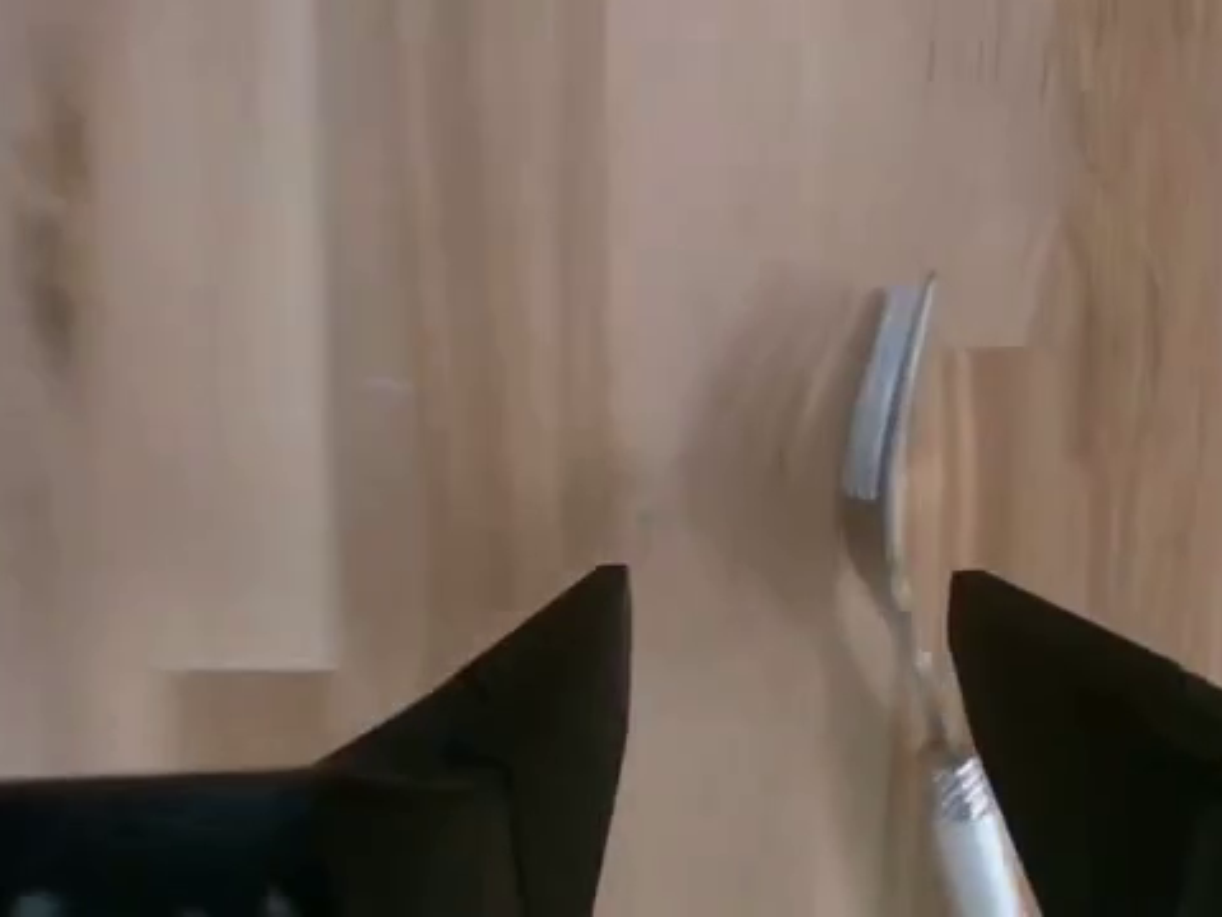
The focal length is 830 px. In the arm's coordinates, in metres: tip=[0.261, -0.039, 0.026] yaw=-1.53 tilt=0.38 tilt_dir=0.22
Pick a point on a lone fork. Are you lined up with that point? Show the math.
Lone fork: pixel (879, 429)
Where the gripper would land: (808, 564)
Offset right in the picture ≈ 0.012 m
Offset up in the picture ≈ 0.025 m
Picture right, in the arm's axes = (cos(yaw), sin(yaw)) = (cos(-1.53), sin(-1.53)) = (0.041, -0.999)
Picture up, in the arm's axes = (-sin(yaw), cos(yaw)) = (0.999, 0.041)
Move = offset right × picture right + offset up × picture up = 0.012 × (0.041, -0.999) + 0.025 × (0.999, 0.041) = (0.025, -0.011) m
Goal = tip + move = (0.261, -0.039) + (0.025, -0.011) = (0.286, -0.050) m
Length of the move = √(0.025² + (-0.011)²) = 0.027 m
Lined up (within 0.02 m)? 0.027 ≥ 0.02, so no
